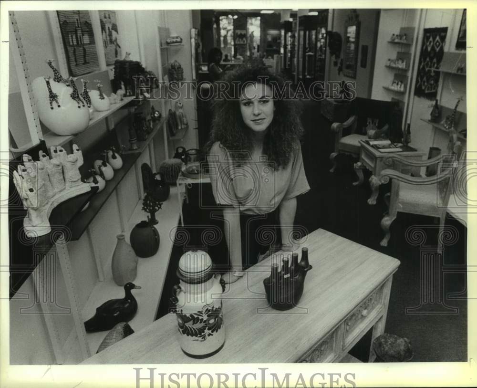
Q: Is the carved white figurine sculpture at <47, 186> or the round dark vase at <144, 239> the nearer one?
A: the carved white figurine sculpture
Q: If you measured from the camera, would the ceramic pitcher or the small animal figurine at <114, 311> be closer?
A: the ceramic pitcher
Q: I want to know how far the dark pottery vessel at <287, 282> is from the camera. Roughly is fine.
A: approximately 172 cm
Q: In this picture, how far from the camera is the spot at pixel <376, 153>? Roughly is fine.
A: approximately 192 cm
